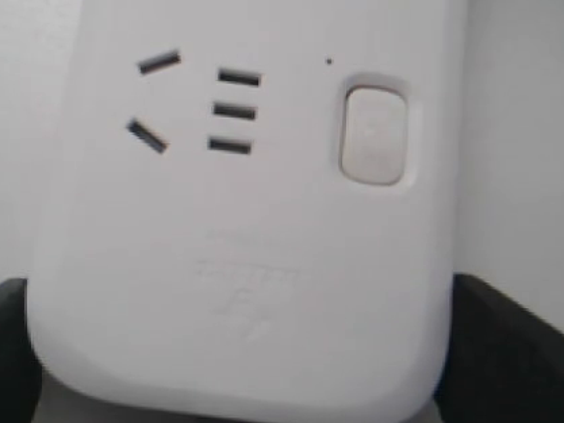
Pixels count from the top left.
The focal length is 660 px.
Input: how far pixel (3, 381) from the power strip at (250, 219)
Output: 1.9 inches
Input: Let me know the depth of the power strip at (250, 219).
Output: 4.2 inches
Input: Pixel (521, 396) nearer to the lens than pixel (291, 16)?
Output: yes
Input: Where along the depth axis is pixel (334, 215), counting from the camera?
Output: 4.3 inches
